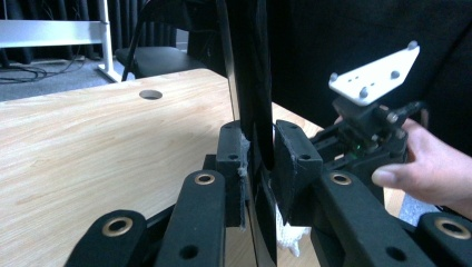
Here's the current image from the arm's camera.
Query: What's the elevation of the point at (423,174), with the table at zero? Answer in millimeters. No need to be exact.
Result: 155 mm
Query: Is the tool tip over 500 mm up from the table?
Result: No
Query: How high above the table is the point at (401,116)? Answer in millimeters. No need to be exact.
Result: 194 mm
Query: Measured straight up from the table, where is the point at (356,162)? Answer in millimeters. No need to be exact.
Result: 149 mm
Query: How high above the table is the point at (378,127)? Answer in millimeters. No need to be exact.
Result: 177 mm
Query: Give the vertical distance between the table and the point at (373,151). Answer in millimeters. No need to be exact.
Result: 157 mm
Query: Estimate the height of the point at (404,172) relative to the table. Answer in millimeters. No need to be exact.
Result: 153 mm
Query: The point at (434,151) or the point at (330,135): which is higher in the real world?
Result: The point at (434,151)
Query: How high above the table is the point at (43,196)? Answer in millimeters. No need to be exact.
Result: 0 mm
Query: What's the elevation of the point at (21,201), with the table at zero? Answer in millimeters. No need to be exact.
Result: 0 mm
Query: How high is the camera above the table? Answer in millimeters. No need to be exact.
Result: 258 mm
